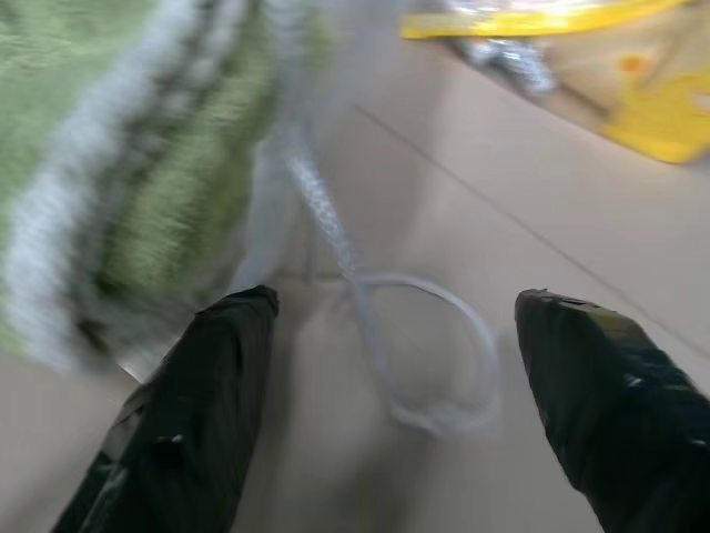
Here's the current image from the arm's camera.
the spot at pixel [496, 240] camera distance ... 163 millimetres
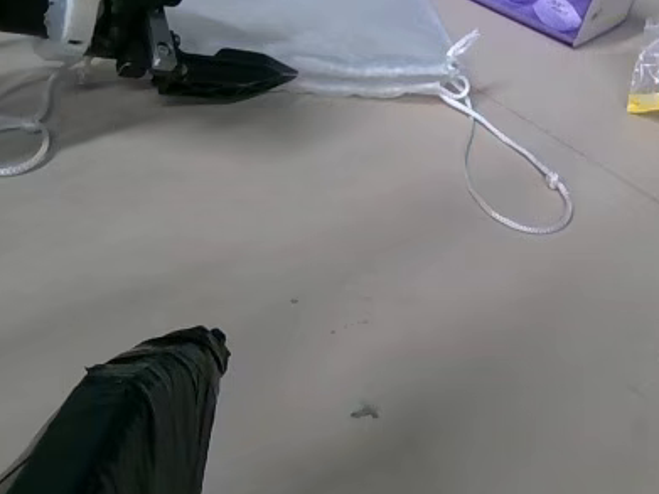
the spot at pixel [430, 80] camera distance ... 382 millimetres
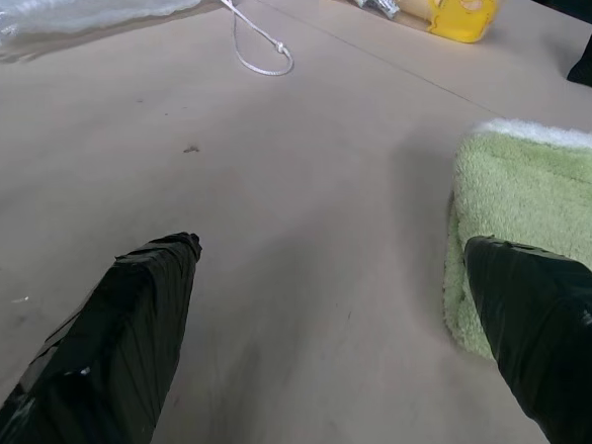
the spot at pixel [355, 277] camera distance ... 180 millimetres
